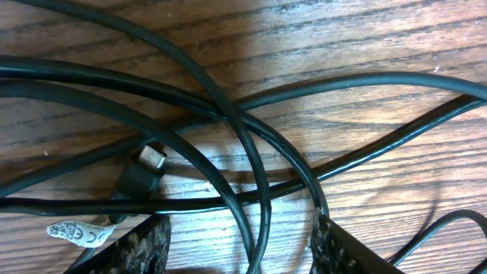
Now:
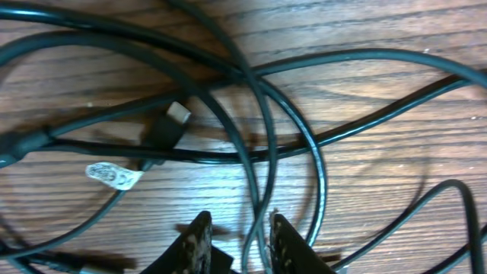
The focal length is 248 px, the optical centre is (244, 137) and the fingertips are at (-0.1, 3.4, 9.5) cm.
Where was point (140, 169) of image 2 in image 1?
[112, 222]
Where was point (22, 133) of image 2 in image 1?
out of view
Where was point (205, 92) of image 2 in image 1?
[173, 136]
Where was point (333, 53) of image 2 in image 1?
[330, 80]
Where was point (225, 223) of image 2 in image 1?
[217, 264]
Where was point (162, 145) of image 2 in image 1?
[136, 195]
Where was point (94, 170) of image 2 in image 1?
[56, 230]
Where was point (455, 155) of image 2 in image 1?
[469, 177]
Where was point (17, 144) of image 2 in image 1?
out of view
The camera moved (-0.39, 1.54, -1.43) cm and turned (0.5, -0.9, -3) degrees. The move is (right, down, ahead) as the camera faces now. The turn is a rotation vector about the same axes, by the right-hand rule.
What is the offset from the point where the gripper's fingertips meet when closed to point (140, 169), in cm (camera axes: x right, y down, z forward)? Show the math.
Match in image 1: (112, 222)
Lens distortion: small
With the camera's turn undone = (112, 222) rotated by (-0.5, 0.9, 3) degrees = (112, 217)
Parallax in y = 217 − 169 = 48 px
Pixels from centre = 217 − 137 = 80 px
Depth = (focal length × move down − pixels from centre × move ahead) ÷ parallax = (248 × 1.54 − 80 × (-1.43)) ÷ 48 = (381.92 − (-114.4)) ÷ 48 = 496.32 ÷ 48 = 10.3 cm
Right of the camera = (x − centre x) × depth ÷ focal length = (140 − 244) × 10.3 ÷ 248 = -4.3 cm
Down from the camera = (y − centre y) × depth ÷ focal length = (169 − 137) × 10.3 ÷ 248 = 1.3 cm
Offset = (right, down, depth) − fingertips = (-4.3, 1.3, 10.3) − (-0.1, 3.4, 9.5) = (-4.2, -2.1, 0.8) cm
Between the fingers? no
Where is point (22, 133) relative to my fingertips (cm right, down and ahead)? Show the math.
Match in image 1: out of view, so can't triangulate
Depth ≈ 9.0 cm
Right of the camera = (x − centre x) × depth ÷ focal length = (22 − 244) × 9.0 ÷ 248 = -8.1 cm
Down from the camera = (y − centre y) × depth ÷ focal length = (133 − 137) × 9.0 ÷ 248 = -0.1 cm
Offset = (right, down, depth) − fingertips = (-8.1, -0.1, 9.0) − (-0.1, 3.4, 9.5) = (-8.0, -3.5, -0.5) cm
Between the fingers? no
